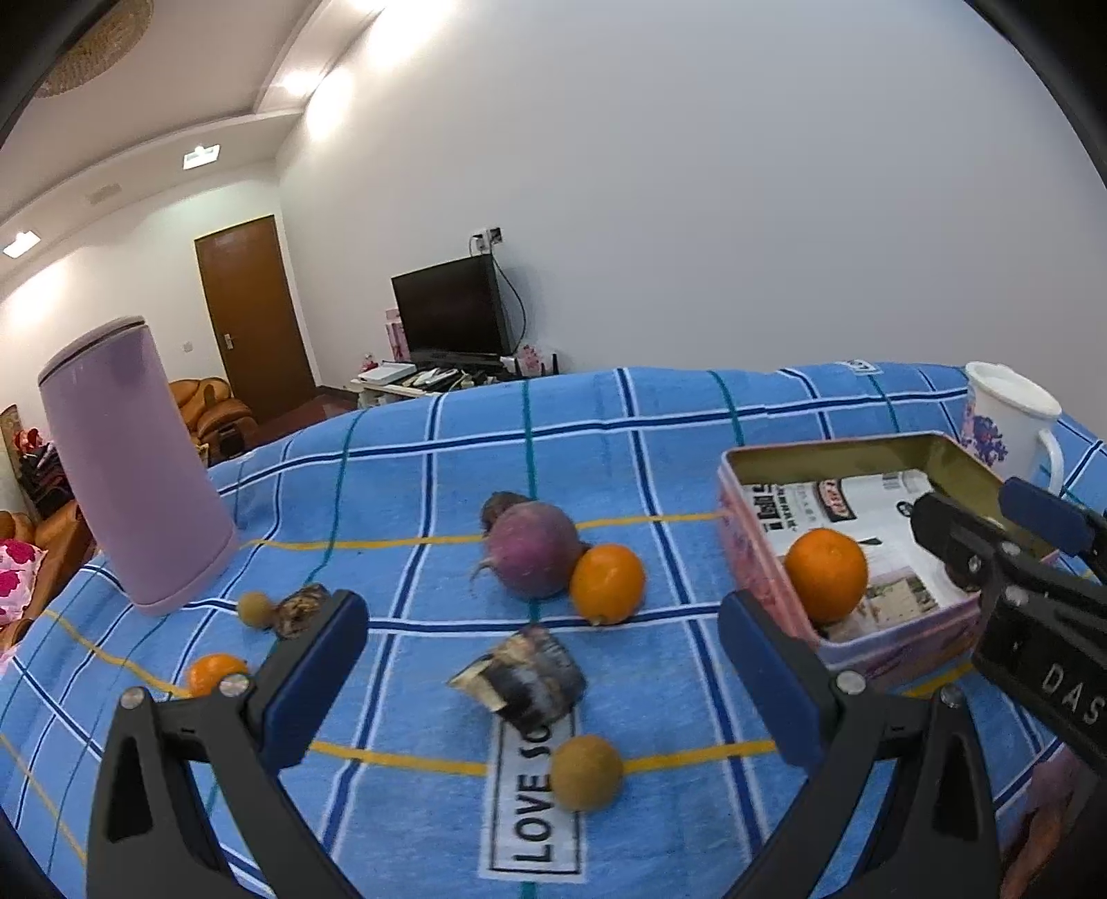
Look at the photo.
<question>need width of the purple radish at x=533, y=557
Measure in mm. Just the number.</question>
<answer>47</answer>
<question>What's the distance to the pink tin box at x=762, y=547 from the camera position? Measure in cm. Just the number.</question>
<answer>16.7</answer>
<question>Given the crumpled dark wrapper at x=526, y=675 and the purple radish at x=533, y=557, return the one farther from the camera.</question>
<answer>purple radish</answer>
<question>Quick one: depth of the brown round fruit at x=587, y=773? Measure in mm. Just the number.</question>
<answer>116</answer>
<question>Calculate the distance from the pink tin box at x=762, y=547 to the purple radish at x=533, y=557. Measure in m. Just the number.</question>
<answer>0.108</answer>
